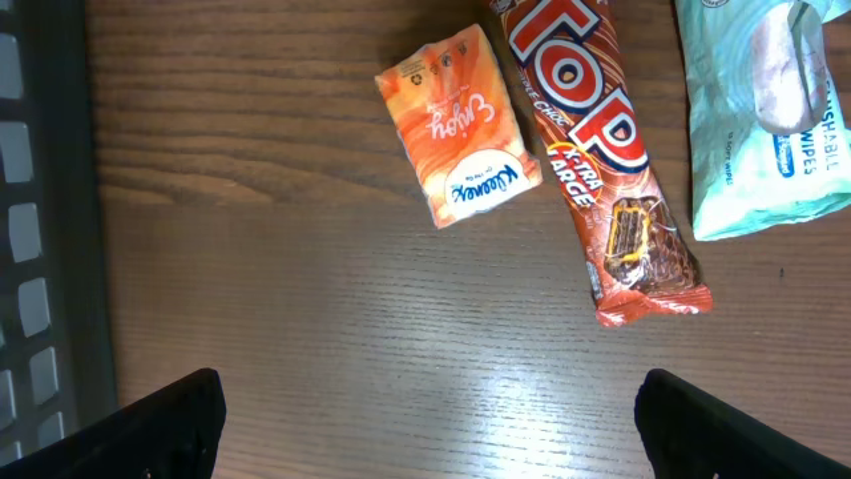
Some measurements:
Move the end effector until it points at the orange packet @ column 444, row 93 — how far in each direction, sideways and vertical in millimetres? A rough figure will do. Number only. Use signs: + is left and down.
[-7, -47]
What's the camera's distance to the orange packet @ column 444, row 93 in millimetres? A rough figure will do. Number only.
183
